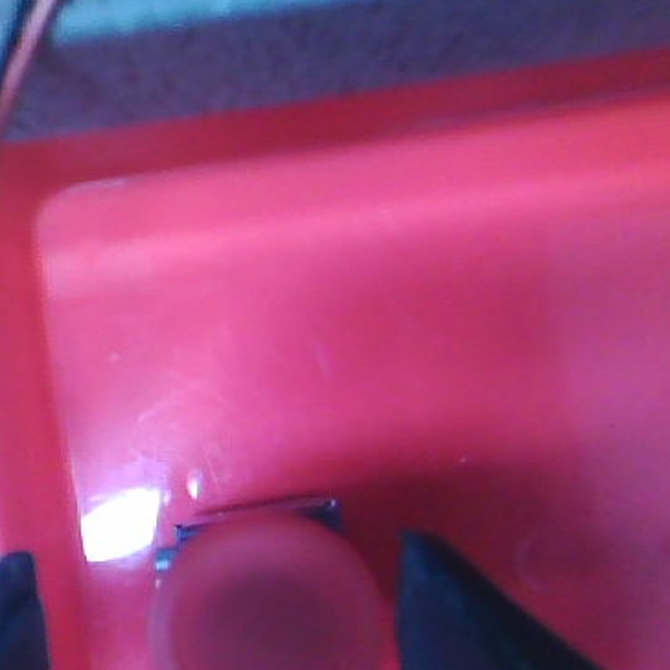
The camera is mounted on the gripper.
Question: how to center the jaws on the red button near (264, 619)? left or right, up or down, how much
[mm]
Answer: 5 mm right; 16 mm down

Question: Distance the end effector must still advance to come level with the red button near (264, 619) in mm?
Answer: 22 mm

